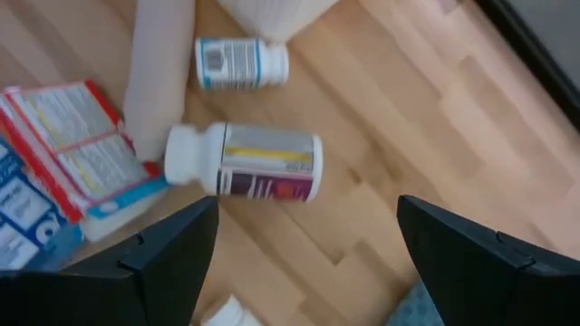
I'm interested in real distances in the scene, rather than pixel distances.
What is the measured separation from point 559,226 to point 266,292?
1.239 feet

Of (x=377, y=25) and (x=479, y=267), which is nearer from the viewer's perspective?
(x=479, y=267)

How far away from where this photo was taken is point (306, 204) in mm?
312

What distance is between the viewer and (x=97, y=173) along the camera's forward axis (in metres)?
0.233

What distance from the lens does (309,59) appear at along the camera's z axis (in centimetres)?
32.6

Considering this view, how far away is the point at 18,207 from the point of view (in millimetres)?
224

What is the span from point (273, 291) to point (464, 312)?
24.9 centimetres

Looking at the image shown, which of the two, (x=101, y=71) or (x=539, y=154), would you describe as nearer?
(x=101, y=71)

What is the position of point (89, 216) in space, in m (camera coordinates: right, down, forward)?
(-0.147, 0.040, 0.217)

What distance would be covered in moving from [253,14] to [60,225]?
0.769ft

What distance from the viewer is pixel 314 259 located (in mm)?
309

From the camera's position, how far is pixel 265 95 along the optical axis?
313 mm

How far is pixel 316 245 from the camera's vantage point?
310 millimetres

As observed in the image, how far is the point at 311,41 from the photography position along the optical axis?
0.328 meters

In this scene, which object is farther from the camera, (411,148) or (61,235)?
(411,148)

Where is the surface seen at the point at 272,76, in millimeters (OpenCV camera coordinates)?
(-14, -81, 275)

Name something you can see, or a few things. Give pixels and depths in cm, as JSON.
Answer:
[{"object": "white pill bottle", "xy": [245, 163], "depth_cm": 23.9}]

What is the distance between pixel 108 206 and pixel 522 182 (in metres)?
0.455
